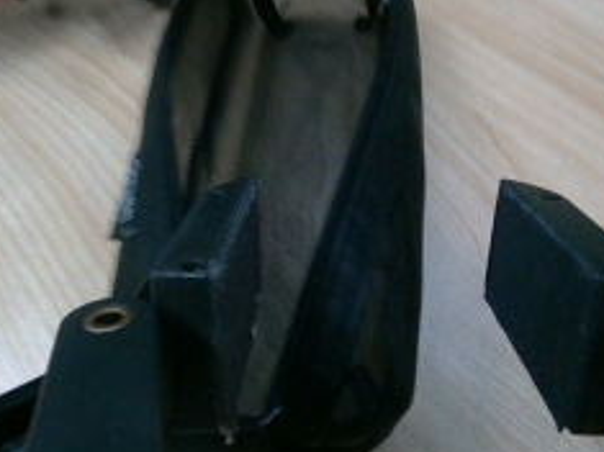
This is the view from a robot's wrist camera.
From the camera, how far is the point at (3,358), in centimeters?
Approximately 18.4 cm.

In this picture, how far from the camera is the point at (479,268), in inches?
I'd say 7.5 in.

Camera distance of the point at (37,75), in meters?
The point at (37,75) sits about 0.256 m away.

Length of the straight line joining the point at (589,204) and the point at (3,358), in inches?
The distance is about 8.2 in.

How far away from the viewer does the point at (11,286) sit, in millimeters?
It's 198 mm away.

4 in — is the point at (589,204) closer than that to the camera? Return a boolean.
False

